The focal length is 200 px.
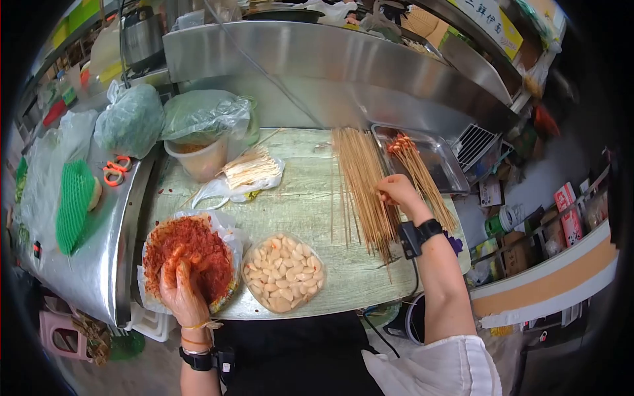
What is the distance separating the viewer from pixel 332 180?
1.827ft

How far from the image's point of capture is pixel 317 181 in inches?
21.58

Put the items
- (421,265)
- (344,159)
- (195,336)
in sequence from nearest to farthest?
(195,336)
(421,265)
(344,159)

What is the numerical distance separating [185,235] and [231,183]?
165 millimetres

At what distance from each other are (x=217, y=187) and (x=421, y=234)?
0.472 meters

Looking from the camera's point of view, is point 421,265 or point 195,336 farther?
point 421,265

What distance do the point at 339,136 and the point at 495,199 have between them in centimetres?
238.4

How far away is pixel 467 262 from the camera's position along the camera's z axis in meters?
0.504

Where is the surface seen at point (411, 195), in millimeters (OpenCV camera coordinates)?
(201, -5, 387)

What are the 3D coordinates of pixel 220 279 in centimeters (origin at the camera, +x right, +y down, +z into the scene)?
(-18.9, 16.5, 35.9)

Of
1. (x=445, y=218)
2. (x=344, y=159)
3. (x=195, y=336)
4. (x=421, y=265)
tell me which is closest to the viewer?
(x=195, y=336)

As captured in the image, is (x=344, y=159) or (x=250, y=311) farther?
(x=344, y=159)

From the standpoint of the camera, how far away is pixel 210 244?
1.209 feet

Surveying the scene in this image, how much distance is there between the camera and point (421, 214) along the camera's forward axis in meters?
0.358

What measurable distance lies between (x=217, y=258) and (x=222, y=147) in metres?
0.247

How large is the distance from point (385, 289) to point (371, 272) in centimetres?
6.0

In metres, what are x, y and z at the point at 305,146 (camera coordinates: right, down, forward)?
(-0.023, -0.157, 0.606)

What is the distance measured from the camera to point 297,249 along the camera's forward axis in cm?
37.3

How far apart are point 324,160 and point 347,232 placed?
0.743 ft

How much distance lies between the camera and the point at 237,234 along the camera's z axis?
36.3 centimetres

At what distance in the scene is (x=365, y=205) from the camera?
20.72 inches

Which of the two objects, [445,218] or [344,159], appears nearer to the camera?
[445,218]

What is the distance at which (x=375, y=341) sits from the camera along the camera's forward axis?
2.483 ft
